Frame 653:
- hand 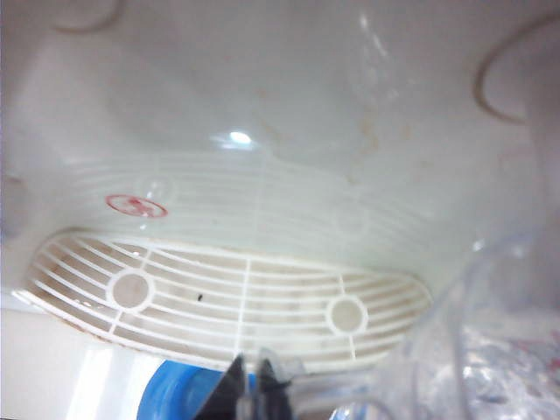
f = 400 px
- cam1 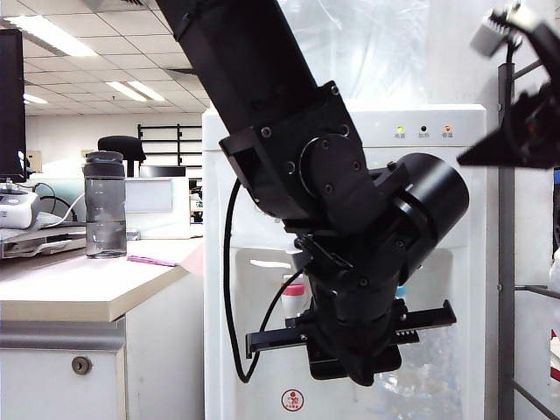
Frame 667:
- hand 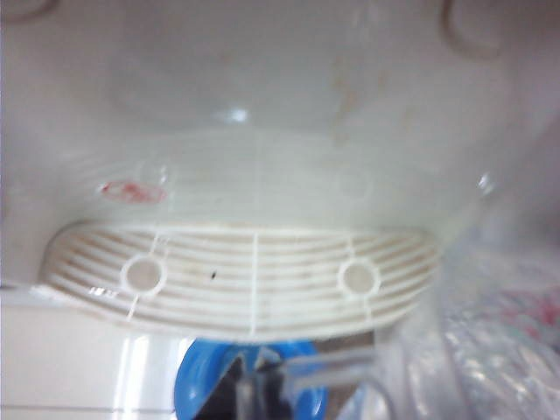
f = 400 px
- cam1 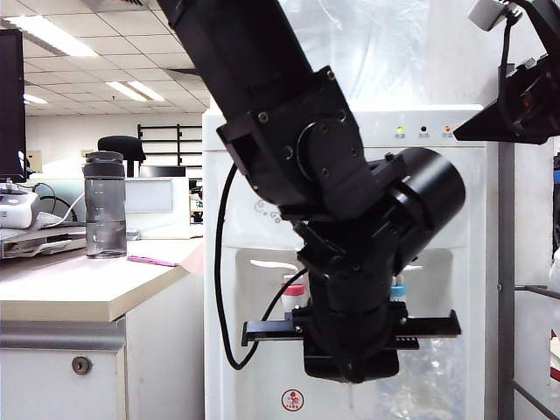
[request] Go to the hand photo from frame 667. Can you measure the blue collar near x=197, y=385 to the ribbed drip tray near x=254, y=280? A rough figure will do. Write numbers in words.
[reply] thirty-eight centimetres
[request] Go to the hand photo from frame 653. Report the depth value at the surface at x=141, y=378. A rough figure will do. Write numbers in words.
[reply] sixty-four centimetres
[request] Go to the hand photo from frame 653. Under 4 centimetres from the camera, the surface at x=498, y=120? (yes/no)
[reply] no
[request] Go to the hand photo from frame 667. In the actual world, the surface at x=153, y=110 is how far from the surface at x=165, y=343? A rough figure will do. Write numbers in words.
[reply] sixty-four centimetres
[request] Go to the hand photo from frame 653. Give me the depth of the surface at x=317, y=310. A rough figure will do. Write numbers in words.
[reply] twenty-three centimetres
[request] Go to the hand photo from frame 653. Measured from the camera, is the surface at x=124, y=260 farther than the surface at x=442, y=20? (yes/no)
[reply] yes
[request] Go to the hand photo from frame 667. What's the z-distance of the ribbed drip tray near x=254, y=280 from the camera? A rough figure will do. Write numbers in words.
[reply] twenty-two centimetres
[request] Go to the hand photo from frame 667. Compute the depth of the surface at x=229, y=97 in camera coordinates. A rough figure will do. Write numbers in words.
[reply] eleven centimetres
